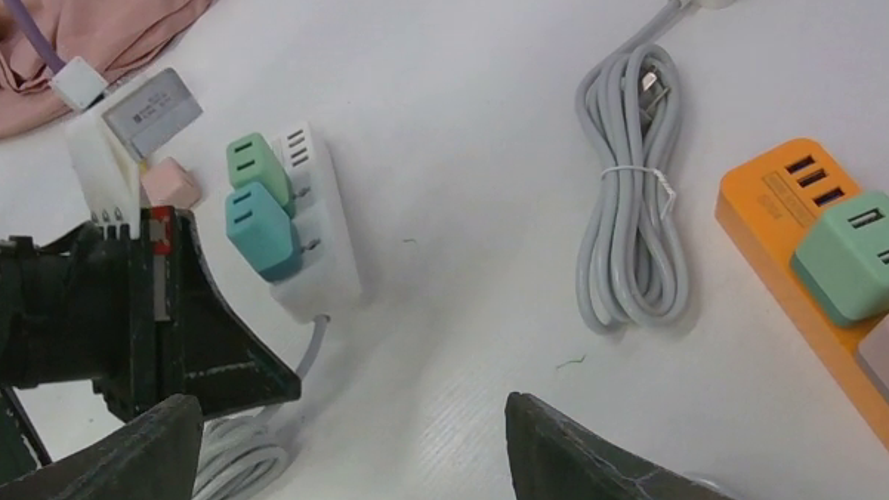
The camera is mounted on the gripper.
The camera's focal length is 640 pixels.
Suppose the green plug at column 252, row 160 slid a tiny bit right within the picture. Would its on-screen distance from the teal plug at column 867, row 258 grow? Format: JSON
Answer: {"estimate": "no"}
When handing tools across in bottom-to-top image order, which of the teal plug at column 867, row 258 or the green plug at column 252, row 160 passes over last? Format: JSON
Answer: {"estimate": "the green plug"}
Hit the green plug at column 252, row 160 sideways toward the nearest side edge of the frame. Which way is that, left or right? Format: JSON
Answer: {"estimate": "left"}
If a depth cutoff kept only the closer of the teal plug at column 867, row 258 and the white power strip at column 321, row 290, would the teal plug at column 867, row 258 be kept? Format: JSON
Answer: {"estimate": "yes"}
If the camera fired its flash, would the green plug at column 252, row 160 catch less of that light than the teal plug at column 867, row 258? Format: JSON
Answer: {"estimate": "yes"}
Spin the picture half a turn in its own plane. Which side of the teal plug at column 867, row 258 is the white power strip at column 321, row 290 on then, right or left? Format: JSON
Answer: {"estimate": "right"}
